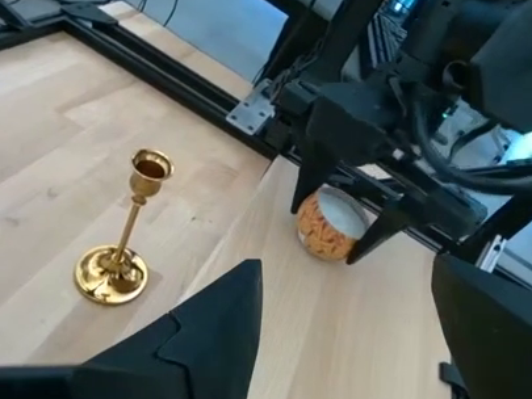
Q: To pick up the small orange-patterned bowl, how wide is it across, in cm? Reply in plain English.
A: Probably around 5.3 cm.
